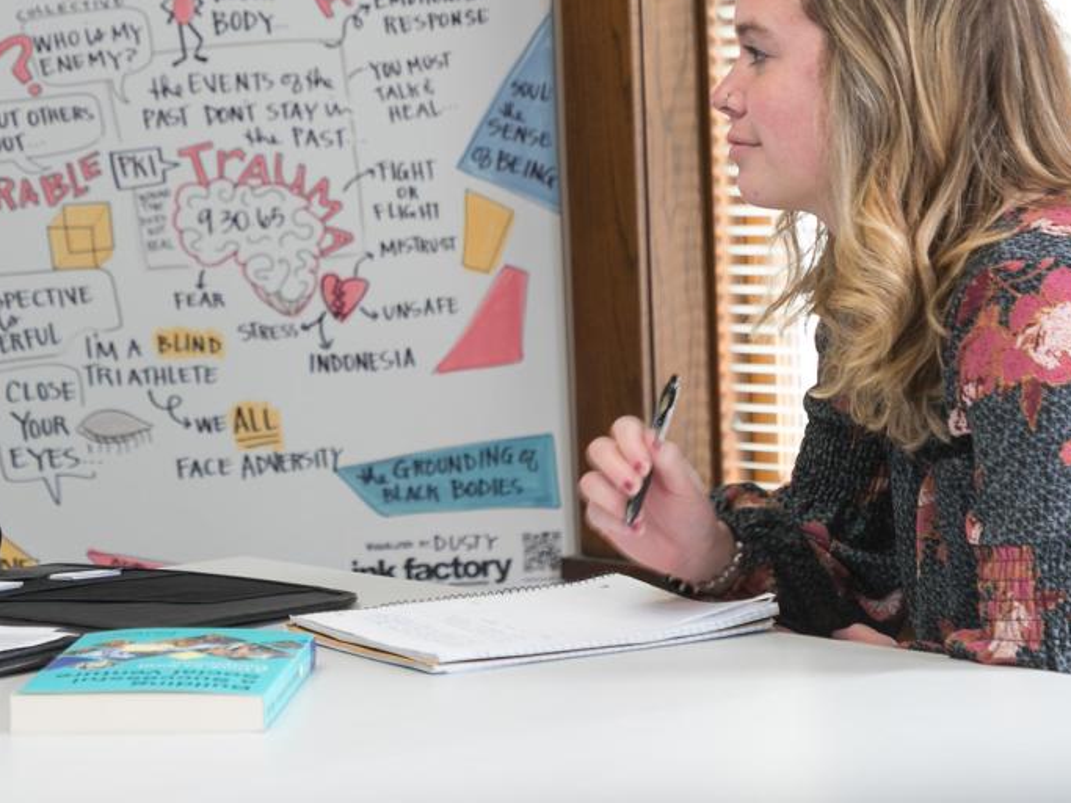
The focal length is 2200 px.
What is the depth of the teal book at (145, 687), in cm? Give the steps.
Edges: (20, 685), (304, 685)
Actual span ≈ 19.2 cm
Span in pixels = 304 − 20 = 284 px
Distance = focal length × actual span / span in pixels = 2200 × 19.2 / 284 = 148.7 cm
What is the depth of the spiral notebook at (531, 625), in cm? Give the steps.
Edges: (335, 649), (771, 594)
Actual span ≈ 34.7 cm
Span in pixels = √((771 − 335)² + (649 − 594)²) = 439 px
Distance = focal length × actual span / span in pixels = 2200 × 34.7 / 439 = 173.9 cm
